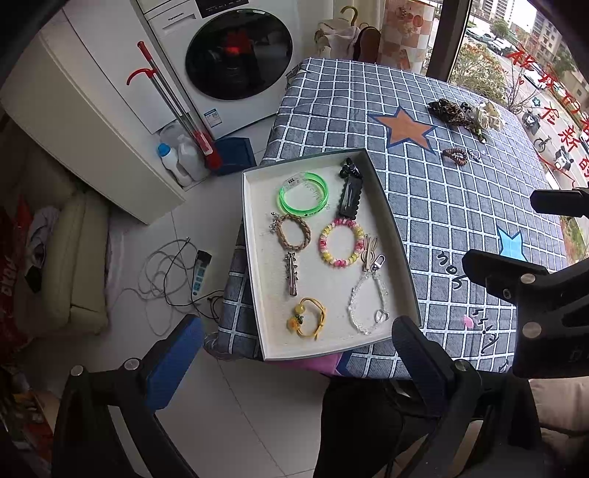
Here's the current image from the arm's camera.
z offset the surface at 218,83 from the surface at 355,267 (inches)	19.3
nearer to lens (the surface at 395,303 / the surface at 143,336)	surface at 395,303
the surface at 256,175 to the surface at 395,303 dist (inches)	11.8
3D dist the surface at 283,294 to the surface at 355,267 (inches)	4.3
